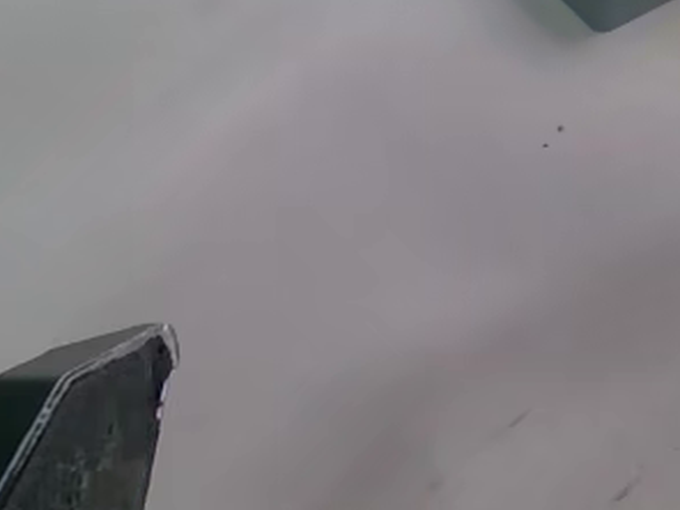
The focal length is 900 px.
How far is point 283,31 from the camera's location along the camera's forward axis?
0.813ft

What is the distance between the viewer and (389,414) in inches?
6.91

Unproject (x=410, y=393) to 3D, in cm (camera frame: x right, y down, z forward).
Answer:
(1.4, 2.8, 17.7)

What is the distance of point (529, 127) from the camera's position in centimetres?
21.1

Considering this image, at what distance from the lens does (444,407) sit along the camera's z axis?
174 millimetres

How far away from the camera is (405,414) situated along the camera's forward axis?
175mm

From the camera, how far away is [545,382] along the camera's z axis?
0.172 metres

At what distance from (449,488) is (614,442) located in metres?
0.032

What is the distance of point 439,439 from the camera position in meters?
0.170

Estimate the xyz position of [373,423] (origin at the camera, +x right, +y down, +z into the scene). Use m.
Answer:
(0.007, 0.033, 0.175)

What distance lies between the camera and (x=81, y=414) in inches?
3.10

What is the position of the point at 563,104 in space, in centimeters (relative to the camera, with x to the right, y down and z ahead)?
(5.4, -3.6, 21.3)

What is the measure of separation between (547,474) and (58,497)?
0.109m

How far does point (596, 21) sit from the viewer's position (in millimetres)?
225

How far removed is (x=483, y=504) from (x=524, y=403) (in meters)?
0.022
